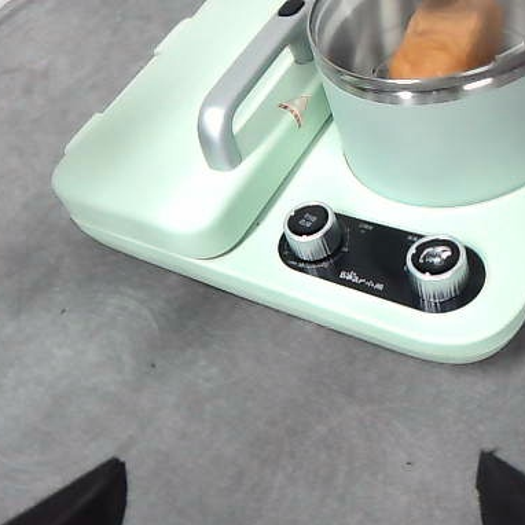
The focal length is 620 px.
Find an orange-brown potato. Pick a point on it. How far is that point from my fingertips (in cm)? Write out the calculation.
Where the fingertips would meet: at (306, 476), depth ~ 12.3 cm
Orange-brown potato: at (444, 41), depth ~ 34.4 cm
Ahead = object depth - fingertip depth = 34.4 - 12.3 = 22.1 cm
Right of the fingertips ~ 7.8 cm
Down from the fingertips ~ -18.8 cm
Distance = sqrt(ahead**2 + right**2 + down**2) = sqrt(22.1**2 + 7.8**2 + (-18.8)**2) = 30.0 cm
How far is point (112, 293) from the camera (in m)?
0.498
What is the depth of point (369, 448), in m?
0.372
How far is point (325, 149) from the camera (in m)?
0.441
